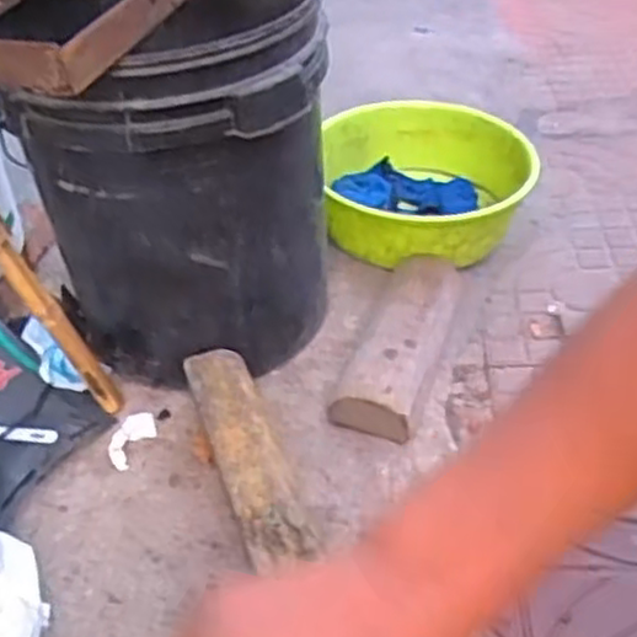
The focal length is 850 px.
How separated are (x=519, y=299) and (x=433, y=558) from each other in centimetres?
88.5

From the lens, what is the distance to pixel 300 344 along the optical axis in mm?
1044

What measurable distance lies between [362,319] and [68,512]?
0.43 metres

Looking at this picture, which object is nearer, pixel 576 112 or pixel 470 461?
pixel 470 461

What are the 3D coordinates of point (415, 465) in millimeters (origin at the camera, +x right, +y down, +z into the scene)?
(104, 158, 928)

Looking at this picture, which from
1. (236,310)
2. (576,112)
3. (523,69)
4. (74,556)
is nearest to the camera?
(74,556)

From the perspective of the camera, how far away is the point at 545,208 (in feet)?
4.46

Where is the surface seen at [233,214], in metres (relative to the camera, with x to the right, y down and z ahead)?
(-0.087, -0.106, 0.868)

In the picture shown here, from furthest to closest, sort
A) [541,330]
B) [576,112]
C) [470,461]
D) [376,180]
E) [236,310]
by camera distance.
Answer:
[576,112]
[376,180]
[541,330]
[236,310]
[470,461]

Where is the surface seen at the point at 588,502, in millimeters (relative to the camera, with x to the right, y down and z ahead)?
(113, 77, 359)

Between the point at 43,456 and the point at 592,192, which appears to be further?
the point at 592,192

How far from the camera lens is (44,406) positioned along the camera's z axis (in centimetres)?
95.9

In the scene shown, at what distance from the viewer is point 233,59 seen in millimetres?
765

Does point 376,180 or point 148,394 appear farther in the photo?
point 376,180

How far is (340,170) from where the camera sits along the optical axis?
1.37m

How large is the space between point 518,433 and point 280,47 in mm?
540

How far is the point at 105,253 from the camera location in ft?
2.97

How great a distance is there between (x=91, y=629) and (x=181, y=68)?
0.51 m

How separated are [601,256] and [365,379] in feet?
1.73

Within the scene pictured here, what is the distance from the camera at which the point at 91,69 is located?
670 millimetres

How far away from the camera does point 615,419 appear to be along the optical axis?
0.35m

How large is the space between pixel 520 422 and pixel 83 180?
592mm

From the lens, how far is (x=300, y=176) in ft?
3.00
